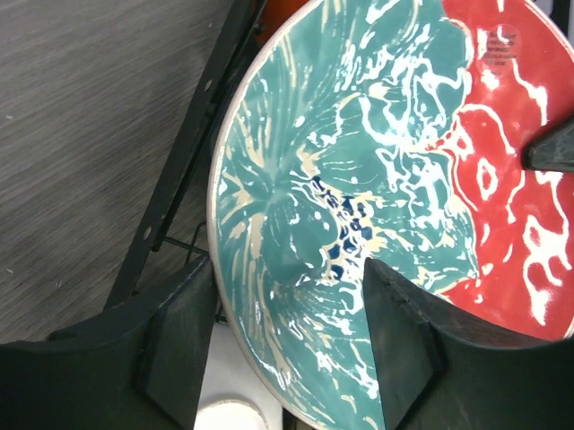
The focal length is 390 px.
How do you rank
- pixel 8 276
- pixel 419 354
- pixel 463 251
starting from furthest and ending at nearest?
pixel 8 276 > pixel 463 251 > pixel 419 354

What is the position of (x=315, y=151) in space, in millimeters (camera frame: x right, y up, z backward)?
(12, 26, -158)

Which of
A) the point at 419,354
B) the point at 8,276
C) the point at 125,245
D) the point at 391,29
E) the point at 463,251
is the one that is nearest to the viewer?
the point at 419,354

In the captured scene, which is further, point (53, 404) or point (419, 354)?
point (419, 354)

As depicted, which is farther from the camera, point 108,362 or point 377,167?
point 377,167

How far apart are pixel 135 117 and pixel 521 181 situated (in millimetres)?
240

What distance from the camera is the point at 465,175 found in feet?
0.62

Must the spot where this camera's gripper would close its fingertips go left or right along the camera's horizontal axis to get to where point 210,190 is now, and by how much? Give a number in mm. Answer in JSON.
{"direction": "left", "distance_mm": 26}

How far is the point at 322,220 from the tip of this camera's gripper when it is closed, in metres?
0.03

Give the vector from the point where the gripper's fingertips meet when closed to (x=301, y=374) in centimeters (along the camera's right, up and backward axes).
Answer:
(0.5, -4.4, -0.2)

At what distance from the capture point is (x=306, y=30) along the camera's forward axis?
0.459 ft

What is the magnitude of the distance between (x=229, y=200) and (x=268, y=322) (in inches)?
1.98

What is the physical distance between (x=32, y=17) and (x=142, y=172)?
0.11 m

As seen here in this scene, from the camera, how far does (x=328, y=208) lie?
0.16m

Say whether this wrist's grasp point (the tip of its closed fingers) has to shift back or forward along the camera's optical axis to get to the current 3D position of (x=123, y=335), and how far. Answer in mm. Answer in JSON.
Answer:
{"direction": "back", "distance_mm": 77}

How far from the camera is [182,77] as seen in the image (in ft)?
0.94

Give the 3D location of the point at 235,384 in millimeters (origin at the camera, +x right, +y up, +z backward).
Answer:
(-25, -83, -190)

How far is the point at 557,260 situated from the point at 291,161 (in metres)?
0.16

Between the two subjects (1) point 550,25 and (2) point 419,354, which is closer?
(2) point 419,354

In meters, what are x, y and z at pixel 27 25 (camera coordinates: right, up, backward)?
(-0.156, 0.114, -0.235)

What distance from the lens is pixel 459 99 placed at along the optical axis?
183 mm

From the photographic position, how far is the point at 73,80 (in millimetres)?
246

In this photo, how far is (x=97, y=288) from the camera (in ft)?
0.80

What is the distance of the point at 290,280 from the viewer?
0.16 m

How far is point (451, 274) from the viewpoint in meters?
0.19

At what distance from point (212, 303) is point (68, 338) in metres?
0.07

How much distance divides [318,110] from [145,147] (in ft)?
0.51
